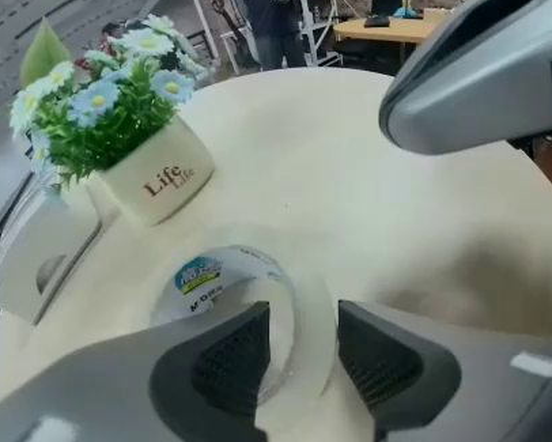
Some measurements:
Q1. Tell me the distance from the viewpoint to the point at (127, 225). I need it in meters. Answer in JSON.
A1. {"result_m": 0.233}

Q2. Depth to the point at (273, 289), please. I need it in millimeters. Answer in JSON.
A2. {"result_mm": 135}

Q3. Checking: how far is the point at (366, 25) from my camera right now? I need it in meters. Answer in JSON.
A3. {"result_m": 0.646}

